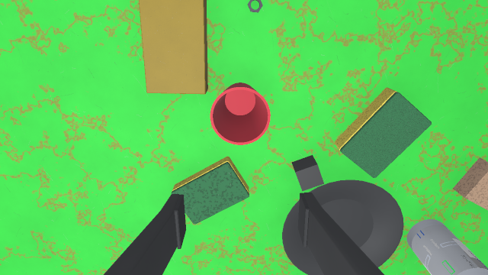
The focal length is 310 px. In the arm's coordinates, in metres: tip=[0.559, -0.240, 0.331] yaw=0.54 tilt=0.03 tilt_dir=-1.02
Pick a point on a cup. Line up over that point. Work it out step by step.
Cup: pixel (240, 114)
Spot straight below the gripper: (240, 102)
Error right in the picture ≈ 0.000 m
Error up in the picture ≈ -0.017 m
Picture right, in the arm's axes = (cos(yaw), sin(yaw)) = (cos(0.54), sin(0.54)) = (0.858, 0.514)
Picture up, in the arm's axes = (-sin(yaw), cos(yaw)) = (-0.514, 0.858)
Move = error right * picture right + error up * picture up = 0.000 * (0.858, 0.514) + (-0.017) * (-0.514, 0.858) = (0.009, -0.015) m
Target = tip + move = (0.559, -0.240) + (0.009, -0.015) = (0.568, -0.255) m
Length of the move = sqrt(0.009^2 + (-0.015)^2) = 0.017 m
Already lined up (within 0.02 m)? 0.017 < 0.02, so yes
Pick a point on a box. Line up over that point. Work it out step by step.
Box: pixel (174, 46)
Spot straight below the gripper: (240, 102)
Error right in the picture ≈ -0.076 m
Error up in the picture ≈ 0.076 m
Picture right, in the arm's axes = (cos(yaw), sin(yaw)) = (cos(0.54), sin(0.54)) = (0.858, 0.514)
Picture up, in the arm's axes = (-sin(yaw), cos(yaw)) = (-0.514, 0.858)
Move = error right * picture right + error up * picture up = -0.076 * (0.858, 0.514) + 0.076 * (-0.514, 0.858) = (-0.104, 0.026) m
Target = tip + move = (0.559, -0.240) + (-0.104, 0.026) = (0.455, -0.214) m
Length of the move = sqrt((-0.104)^2 + 0.026^2) = 0.107 m
Already lined up (within 0.02 m)? 0.107 >= 0.02, so no
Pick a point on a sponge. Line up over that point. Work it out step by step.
Sponge: pixel (212, 190)
Spot straight below the gripper: (240, 102)
Error right in the picture ≈ -0.041 m
Error up in the picture ≈ -0.121 m
Picture right, in the arm's axes = (cos(yaw), sin(yaw)) = (cos(0.54), sin(0.54)) = (0.858, 0.514)
Picture up, in the arm's axes = (-sin(yaw), cos(yaw)) = (-0.514, 0.858)
Move = error right * picture right + error up * picture up = -0.041 * (0.858, 0.514) + (-0.121) * (-0.514, 0.858) = (0.027, -0.125) m
Target = tip + move = (0.559, -0.240) + (0.027, -0.125) = (0.586, -0.365) m
Length of the move = sqrt(0.027^2 + (-0.125)^2) = 0.128 m
Already lined up (within 0.02 m)? 0.128 >= 0.02, so no
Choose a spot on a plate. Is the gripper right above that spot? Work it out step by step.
Plate: pixel (355, 216)
Spot straight below the gripper: (240, 102)
Error right in the picture ≈ 0.177 m
Error up in the picture ≈ -0.183 m
Picture right, in the arm's axes = (cos(yaw), sin(yaw)) = (cos(0.54), sin(0.54)) = (0.858, 0.514)
Picture up, in the arm's axes = (-sin(yaw), cos(yaw)) = (-0.514, 0.858)
Move = error right * picture right + error up * picture up = 0.177 * (0.858, 0.514) + (-0.183) * (-0.514, 0.858) = (0.246, -0.066) m
Target = tip + move = (0.559, -0.240) + (0.246, -0.066) = (0.805, -0.306) m
Length of the move = sqrt(0.246^2 + (-0.066)^2) = 0.255 m
Lined up (within 0.02 m)? 0.255 >= 0.02, so no
